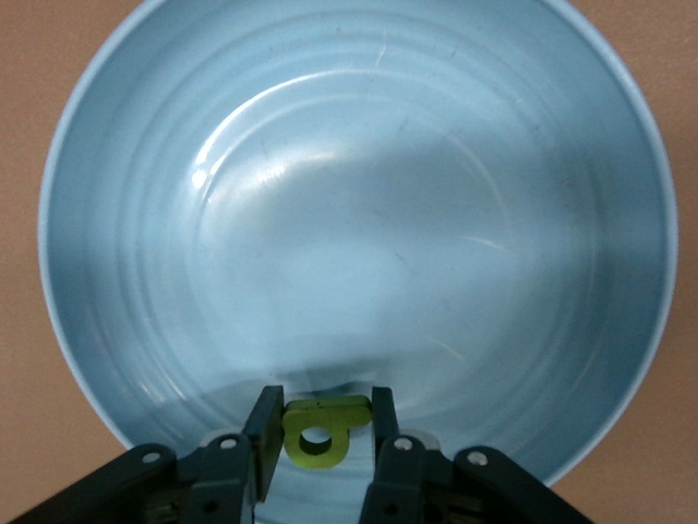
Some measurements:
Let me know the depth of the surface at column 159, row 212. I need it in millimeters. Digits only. 149
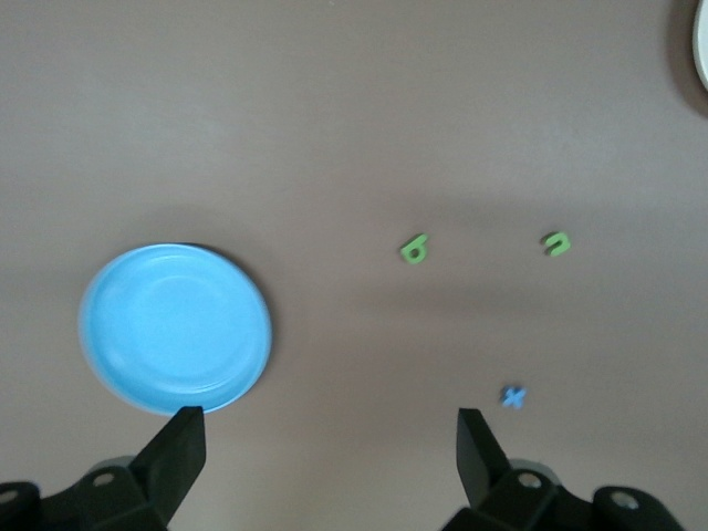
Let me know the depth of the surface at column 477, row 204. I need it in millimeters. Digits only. 481
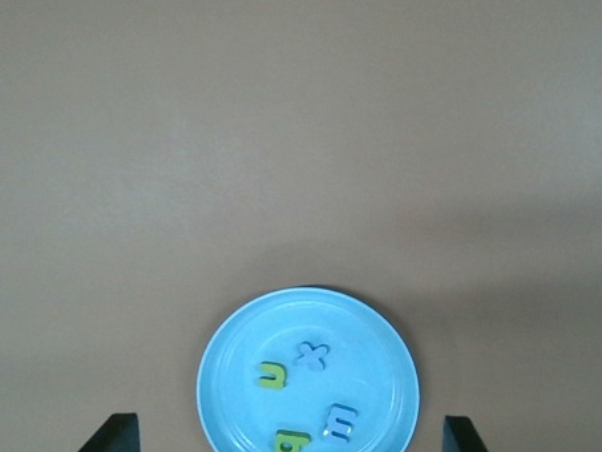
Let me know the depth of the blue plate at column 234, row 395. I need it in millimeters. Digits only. 479
